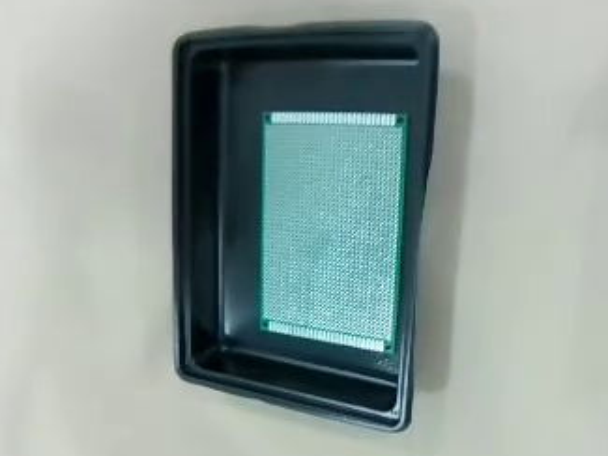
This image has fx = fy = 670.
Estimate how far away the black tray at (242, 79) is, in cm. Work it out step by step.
Physical size ≈ 19.0 cm
Edges: (305, 25), (305, 410)
Apparent size = 410 - 25 = 385 px
Depth = focal length * physical size / apparent size = 670 * 19.0 / 385 = 33.1 cm
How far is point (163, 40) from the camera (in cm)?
36.0
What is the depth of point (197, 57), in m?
0.324
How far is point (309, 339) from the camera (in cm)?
36.3
